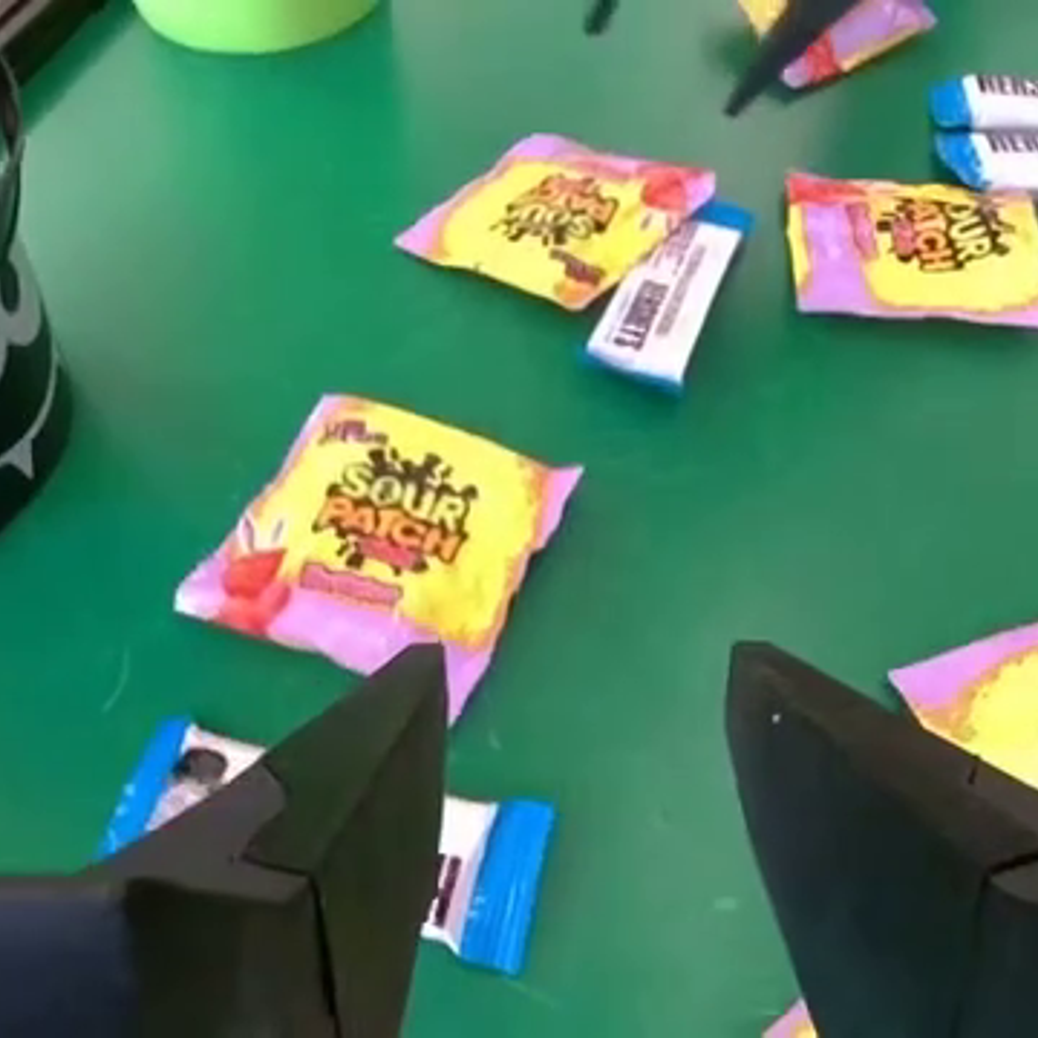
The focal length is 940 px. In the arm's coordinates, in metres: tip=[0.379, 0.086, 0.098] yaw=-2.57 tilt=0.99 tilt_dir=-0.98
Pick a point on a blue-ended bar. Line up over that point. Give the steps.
Blue-ended bar: at (503, 883)
Where the gripper would land: (577, 919)
Gap right in the picture ≈ -0.015 m
Gap up in the picture ≈ 0.006 m
Picture right, in the arm's axes = (cos(yaw), sin(yaw)) = (cos(-2.57), sin(-2.57)) = (-0.841, -0.541)
Picture up, in the arm's axes = (-sin(yaw), cos(yaw)) = (0.541, -0.841)
Move = gap right * picture right + gap up * picture up = -0.015 * (-0.841, -0.541) + 0.006 * (0.541, -0.841) = (0.016, 0.003) m
Target = tip + move = (0.379, 0.086) + (0.016, 0.003) = (0.395, 0.089) m
Distance to move = sqrt(0.016^2 + 0.003^2) = 0.016 m
Lined up before the move (within 0.02 m)? 0.016 < 0.02, so yes
